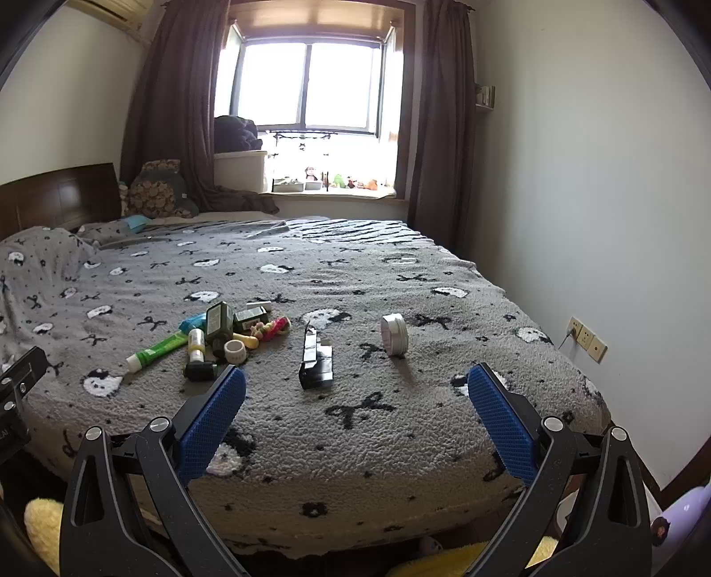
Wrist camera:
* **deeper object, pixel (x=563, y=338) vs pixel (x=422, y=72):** Pixel (x=422, y=72)
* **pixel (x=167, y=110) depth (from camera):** 1.26 m
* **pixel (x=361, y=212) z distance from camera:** 1.85 m
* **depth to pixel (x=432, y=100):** 1.48 m
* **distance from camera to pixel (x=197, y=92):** 1.21 m
